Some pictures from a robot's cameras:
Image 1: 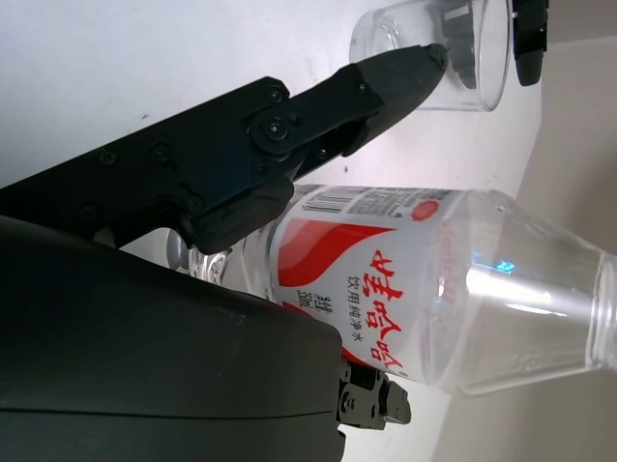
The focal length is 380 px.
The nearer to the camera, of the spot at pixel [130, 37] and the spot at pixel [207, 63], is the spot at pixel [130, 37].
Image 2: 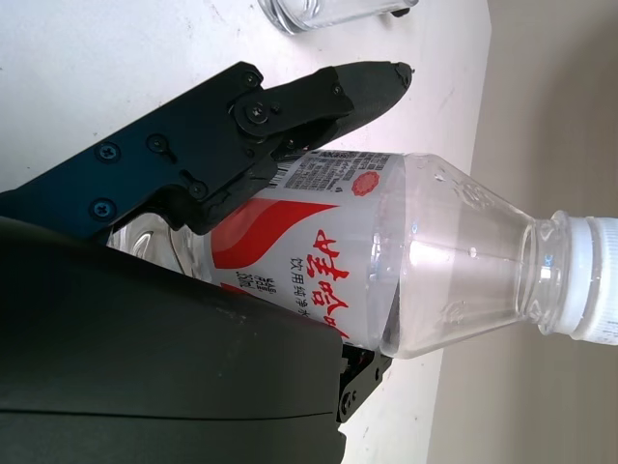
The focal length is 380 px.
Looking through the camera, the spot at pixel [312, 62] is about twenty-seven centimetres away.
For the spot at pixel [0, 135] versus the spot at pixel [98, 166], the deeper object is the spot at pixel [0, 135].
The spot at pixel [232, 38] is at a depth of twenty-one centimetres.
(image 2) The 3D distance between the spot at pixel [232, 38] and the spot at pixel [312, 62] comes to eight centimetres.
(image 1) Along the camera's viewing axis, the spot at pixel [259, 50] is nineteen centimetres out.
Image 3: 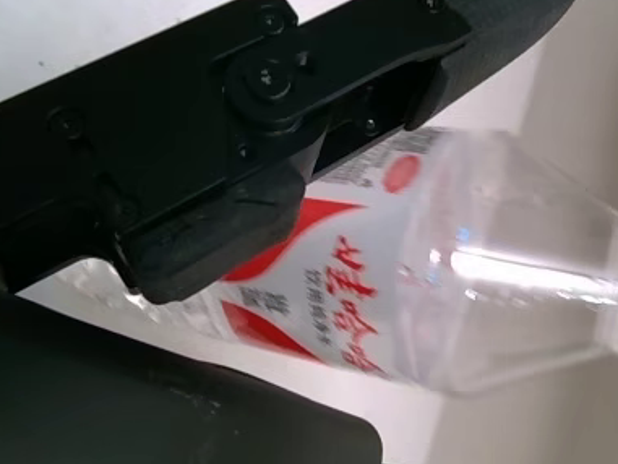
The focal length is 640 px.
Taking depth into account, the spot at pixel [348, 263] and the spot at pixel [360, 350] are two centimetres apart.
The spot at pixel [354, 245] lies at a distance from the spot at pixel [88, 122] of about six centimetres.
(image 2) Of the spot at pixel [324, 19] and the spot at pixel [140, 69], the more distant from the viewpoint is the spot at pixel [324, 19].
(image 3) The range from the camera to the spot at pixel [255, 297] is fourteen centimetres.
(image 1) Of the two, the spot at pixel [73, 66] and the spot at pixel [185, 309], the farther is the spot at pixel [73, 66].
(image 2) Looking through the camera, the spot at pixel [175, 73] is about eighteen centimetres away.
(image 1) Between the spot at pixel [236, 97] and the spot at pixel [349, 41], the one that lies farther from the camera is the spot at pixel [349, 41].
